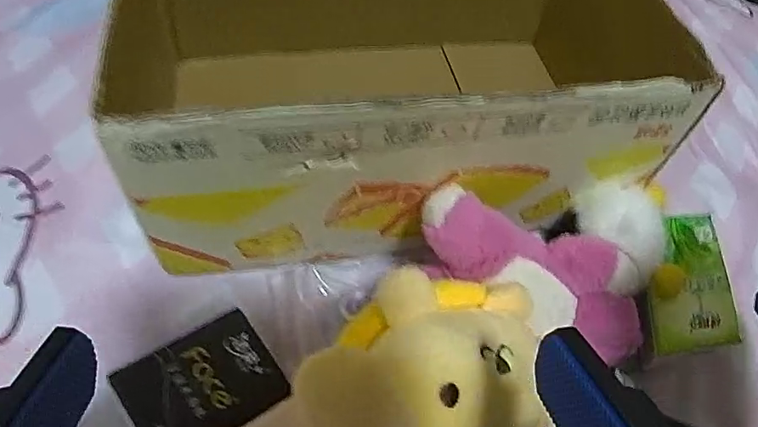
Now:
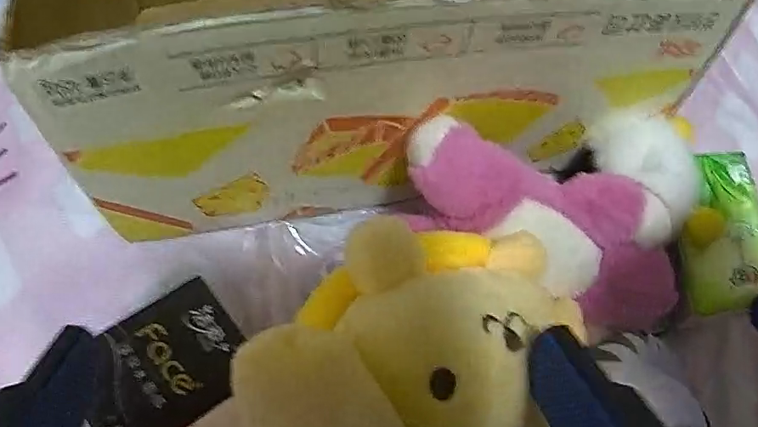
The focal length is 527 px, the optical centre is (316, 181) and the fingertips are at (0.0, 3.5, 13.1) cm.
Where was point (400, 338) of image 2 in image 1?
[419, 359]
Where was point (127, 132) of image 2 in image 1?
[194, 187]
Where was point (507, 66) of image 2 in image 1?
[509, 148]
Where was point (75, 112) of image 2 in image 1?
[154, 168]
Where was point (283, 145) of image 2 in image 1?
[319, 203]
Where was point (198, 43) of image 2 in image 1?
[269, 124]
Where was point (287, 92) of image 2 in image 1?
[332, 163]
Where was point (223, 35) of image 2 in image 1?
[291, 120]
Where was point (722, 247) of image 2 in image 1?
[684, 297]
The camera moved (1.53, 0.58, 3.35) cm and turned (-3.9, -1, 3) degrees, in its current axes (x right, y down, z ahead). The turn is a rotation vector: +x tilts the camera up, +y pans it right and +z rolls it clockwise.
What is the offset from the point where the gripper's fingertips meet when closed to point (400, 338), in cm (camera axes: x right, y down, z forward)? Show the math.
Match in image 1: (419, 359)
Lens distortion: too large to triangulate
Depth ≈ 9.8 cm
Right of the camera ≈ 1.6 cm
Down from the camera ≈ 3.1 cm
Offset = (right, down, depth) - fingertips = (1.6, 3.1, 9.8) - (0.0, 3.5, 13.1) = (1.6, -0.4, -3.3) cm
Would closing now pinch that exact spot? maybe
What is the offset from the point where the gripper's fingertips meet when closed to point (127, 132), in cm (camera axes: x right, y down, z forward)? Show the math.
Match in image 1: (194, 187)
Lens distortion: too large to triangulate
Depth ≈ 14.0 cm
Right of the camera ≈ -5.3 cm
Down from the camera ≈ -1.4 cm
Offset = (right, down, depth) - fingertips = (-5.3, -1.4, 14.0) - (0.0, 3.5, 13.1) = (-5.3, -4.9, 0.9) cm
Would closing now pinch that exact spot? no
